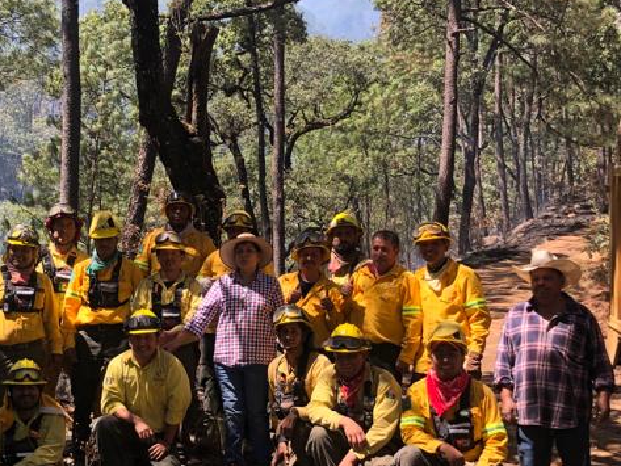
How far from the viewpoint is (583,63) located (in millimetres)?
22307

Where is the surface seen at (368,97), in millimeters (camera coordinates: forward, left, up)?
(34475, -2142, 5138)

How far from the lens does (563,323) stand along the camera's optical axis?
5.37 m

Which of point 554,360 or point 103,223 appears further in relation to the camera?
point 103,223

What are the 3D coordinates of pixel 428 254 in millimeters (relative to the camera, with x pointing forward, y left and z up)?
(6217, -795, -145)

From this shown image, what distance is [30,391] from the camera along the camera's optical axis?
5.59 m

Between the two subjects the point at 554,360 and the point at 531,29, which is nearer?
the point at 554,360

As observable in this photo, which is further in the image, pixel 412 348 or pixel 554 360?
pixel 412 348

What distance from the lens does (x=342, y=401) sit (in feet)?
18.2

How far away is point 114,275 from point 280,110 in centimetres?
1485

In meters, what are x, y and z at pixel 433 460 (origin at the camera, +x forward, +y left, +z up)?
(5.27, -0.70, -1.32)

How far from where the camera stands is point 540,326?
17.7ft

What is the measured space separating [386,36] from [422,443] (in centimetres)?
2966

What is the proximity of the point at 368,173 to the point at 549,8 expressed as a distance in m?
18.8

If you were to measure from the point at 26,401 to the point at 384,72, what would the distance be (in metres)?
31.6

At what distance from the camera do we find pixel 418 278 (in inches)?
250

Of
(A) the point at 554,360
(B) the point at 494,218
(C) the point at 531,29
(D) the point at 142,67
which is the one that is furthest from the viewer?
(B) the point at 494,218

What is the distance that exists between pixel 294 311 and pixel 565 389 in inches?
66.4

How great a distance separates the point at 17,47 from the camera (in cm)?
2132

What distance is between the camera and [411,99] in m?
38.6

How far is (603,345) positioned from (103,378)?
350 centimetres

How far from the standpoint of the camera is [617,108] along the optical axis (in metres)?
25.0

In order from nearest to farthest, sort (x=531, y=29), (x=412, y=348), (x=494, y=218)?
(x=412, y=348) → (x=531, y=29) → (x=494, y=218)
